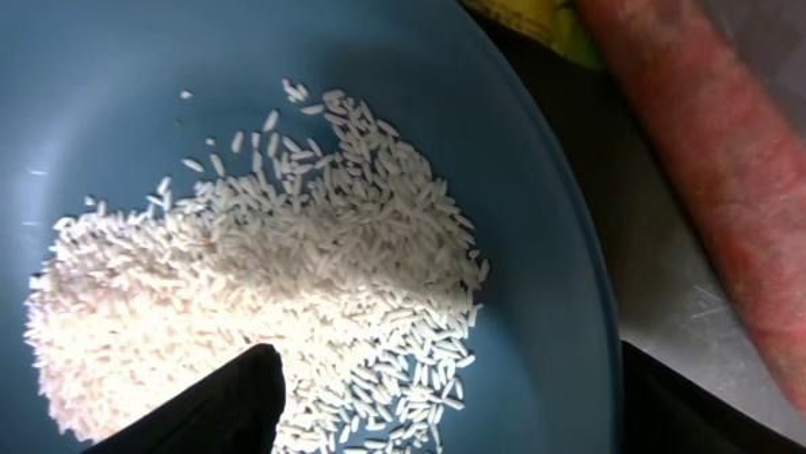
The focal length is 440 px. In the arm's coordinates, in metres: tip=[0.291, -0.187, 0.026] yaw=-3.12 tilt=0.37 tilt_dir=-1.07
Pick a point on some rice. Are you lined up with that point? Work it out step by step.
Rice: at (332, 259)
Spot straight below the gripper: (450, 323)
Error right in the image ≈ -0.033 m
Error up in the image ≈ 0.017 m
Image right, in the arm's axes = (cos(yaw), sin(yaw)) = (cos(-3.12), sin(-3.12)) = (-1.000, -0.022)
Image up, in the arm's axes = (-sin(yaw), cos(yaw)) = (0.022, -1.000)
Move = error right × image right + error up × image up = -0.033 × (-1.000, -0.022) + 0.017 × (0.022, -1.000) = (0.033, -0.016) m
Target = tip + move = (0.291, -0.187) + (0.033, -0.016) = (0.324, -0.203) m
Distance to move = √(0.033² + (-0.016)²) = 0.037 m
Lined up (within 0.02 m)? 0.037 ≥ 0.02, so no
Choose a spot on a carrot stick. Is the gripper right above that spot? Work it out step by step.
Carrot stick: at (780, 232)
Spot straight below the gripper: (450, 323)
Error right in the image ≈ 0.068 m
Error up in the image ≈ 0.031 m
Image right, in the arm's axes = (cos(yaw), sin(yaw)) = (cos(-3.12), sin(-3.12)) = (-1.000, -0.022)
Image up, in the arm's axes = (-sin(yaw), cos(yaw)) = (0.022, -1.000)
Move = error right × image right + error up × image up = 0.068 × (-1.000, -0.022) + 0.031 × (0.022, -1.000) = (-0.067, -0.032) m
Target = tip + move = (0.291, -0.187) + (-0.067, -0.032) = (0.224, -0.219) m
Distance to move = √((-0.067)² + (-0.032)²) = 0.074 m
Lined up (within 0.02 m)? 0.074 ≥ 0.02, so no
